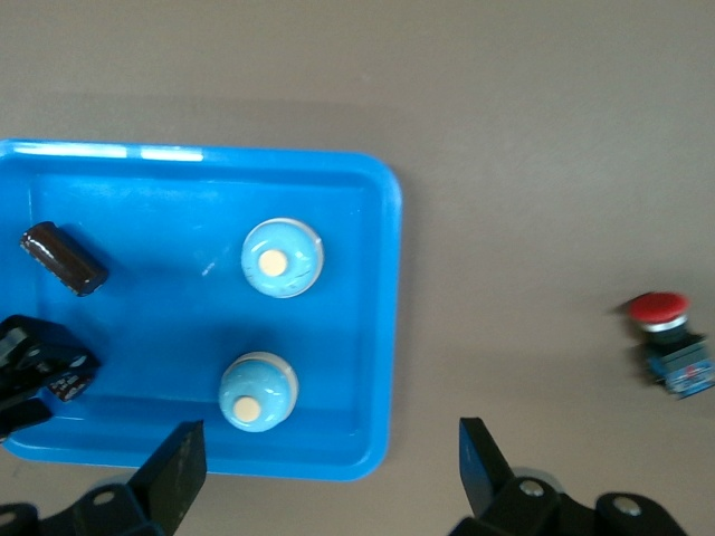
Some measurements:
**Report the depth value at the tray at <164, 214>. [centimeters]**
35.7cm from the camera.

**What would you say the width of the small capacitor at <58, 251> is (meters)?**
Probably around 0.029m.

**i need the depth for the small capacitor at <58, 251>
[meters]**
About 0.335m.

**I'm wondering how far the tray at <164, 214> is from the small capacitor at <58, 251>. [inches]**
Around 3.3in, point to point.

